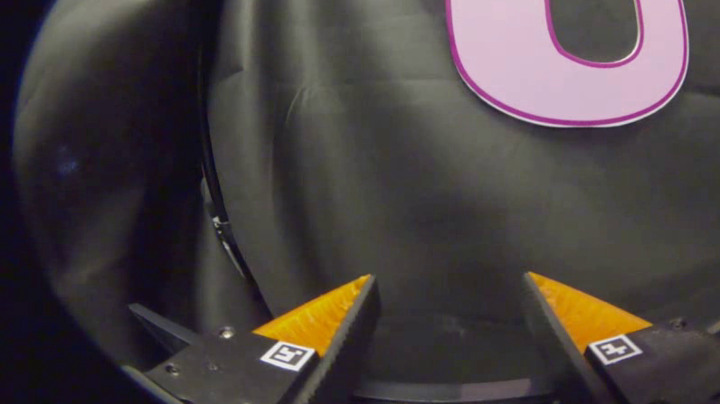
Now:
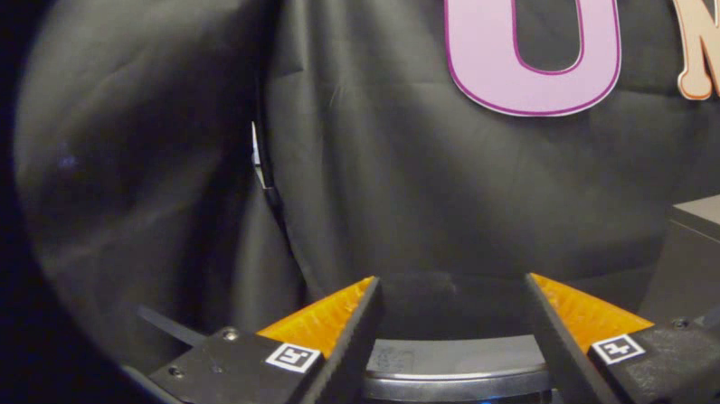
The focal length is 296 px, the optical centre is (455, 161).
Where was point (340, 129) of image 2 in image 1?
[305, 146]
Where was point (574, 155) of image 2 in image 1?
[625, 179]
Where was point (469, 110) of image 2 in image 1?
[483, 118]
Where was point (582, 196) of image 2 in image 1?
[629, 232]
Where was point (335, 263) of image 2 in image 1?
hidden
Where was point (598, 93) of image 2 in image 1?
[664, 93]
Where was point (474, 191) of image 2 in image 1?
[489, 228]
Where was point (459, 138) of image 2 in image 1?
[469, 158]
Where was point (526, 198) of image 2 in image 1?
[559, 236]
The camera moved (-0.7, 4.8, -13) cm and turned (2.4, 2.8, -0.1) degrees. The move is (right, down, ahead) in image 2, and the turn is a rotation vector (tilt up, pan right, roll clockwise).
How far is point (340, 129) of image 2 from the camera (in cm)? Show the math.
Match in image 1: (305, 146)
Lens distortion: too large to triangulate
Depth by eye ≈ 41.9 cm
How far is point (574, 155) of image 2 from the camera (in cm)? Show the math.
Match in image 1: (625, 179)
Lens distortion: too large to triangulate
Depth by eye ≈ 43.3 cm
